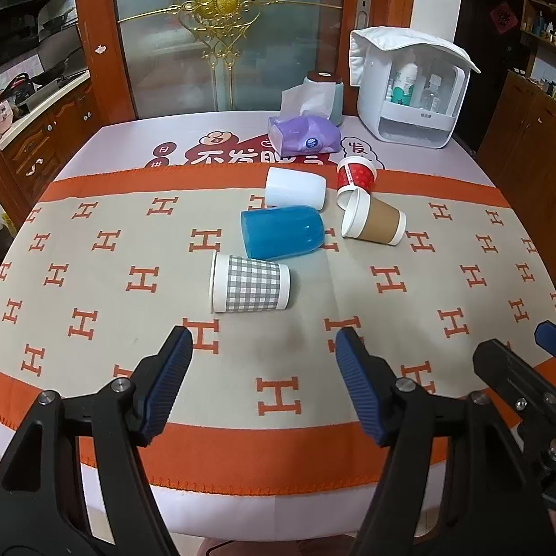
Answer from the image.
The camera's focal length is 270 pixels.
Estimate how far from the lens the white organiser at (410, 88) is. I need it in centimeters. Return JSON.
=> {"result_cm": 50.8}
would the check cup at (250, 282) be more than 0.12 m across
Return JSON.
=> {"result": false}
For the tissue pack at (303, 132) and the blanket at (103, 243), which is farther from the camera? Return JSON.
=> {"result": "tissue pack"}
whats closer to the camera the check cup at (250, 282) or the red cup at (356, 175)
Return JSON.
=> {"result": "check cup"}
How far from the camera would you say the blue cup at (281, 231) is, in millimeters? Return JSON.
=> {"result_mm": 356}
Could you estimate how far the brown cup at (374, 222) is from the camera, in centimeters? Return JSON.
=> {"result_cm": 37.2}
